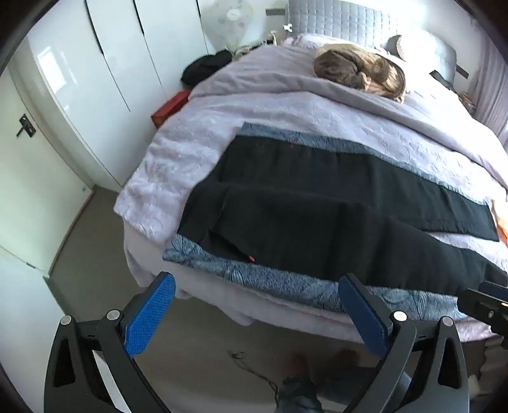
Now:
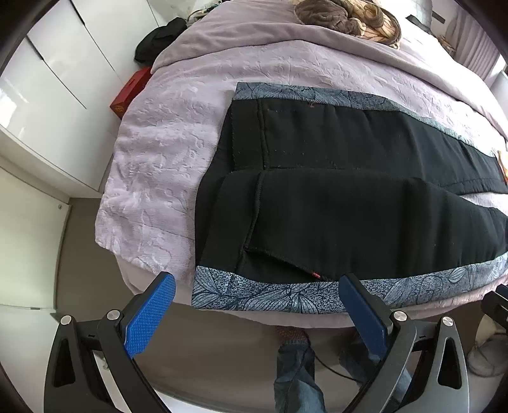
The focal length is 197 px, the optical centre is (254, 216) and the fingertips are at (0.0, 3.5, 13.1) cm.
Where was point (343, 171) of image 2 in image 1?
[293, 191]
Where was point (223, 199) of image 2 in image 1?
[204, 198]
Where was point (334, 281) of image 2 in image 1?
[263, 266]
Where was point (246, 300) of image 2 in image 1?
[197, 260]
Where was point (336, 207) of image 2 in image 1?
[278, 215]
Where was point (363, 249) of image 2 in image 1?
[293, 248]
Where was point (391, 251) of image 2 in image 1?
[318, 255]
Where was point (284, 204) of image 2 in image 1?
[241, 207]
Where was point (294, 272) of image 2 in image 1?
[237, 253]
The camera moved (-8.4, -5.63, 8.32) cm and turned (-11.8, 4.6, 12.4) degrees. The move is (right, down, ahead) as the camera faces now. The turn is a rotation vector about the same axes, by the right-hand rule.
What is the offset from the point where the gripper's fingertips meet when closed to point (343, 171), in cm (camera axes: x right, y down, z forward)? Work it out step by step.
Same point in image 1: (293, 191)
Lens distortion: too large to triangulate
Depth ≈ 20.8 cm
Right of the camera ≈ 10.3 cm
Down from the camera ≈ -5.2 cm
From the fingertips = (right, down, depth) - fingertips = (10.3, -5.2, 20.8) - (0.0, 3.5, 13.1) = (10.3, -8.7, 7.7) cm
Is that point where the fingertips would close? no
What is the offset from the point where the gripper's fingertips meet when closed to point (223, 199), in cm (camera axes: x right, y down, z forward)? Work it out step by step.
Same point in image 1: (204, 198)
Lens distortion: small
Without the rotation = (204, 198) rotated by (11.8, -4.6, -12.4) degrees = (177, 169)
Parallax in x = 177 - 223 = -46 px
Pixels from centre = 177 - 254 = -77 px
Depth = (focal length · move right - pixels from centre · move ahead) / parallax = (197 · (-8.4) - (-77) · 8.32) / (-46) = (-1654.8 - (-640.64)) / (-46) = -1014.16 / (-46) = 22.0 cm
Right of the camera = (x - centre x) · depth / focal length = (223 - 254) · 22.0 / 197 = -3.5 cm
Down from the camera = (y - centre y) · depth / focal length = (199 - 216) · 22.0 / 197 = -1.9 cm
From the fingertips = (right, down, depth) - fingertips = (-3.5, -1.9, 22.0) - (0.0, 3.5, 13.1) = (-3.5, -5.4, 8.9) cm
Is that point where the fingertips would close? no
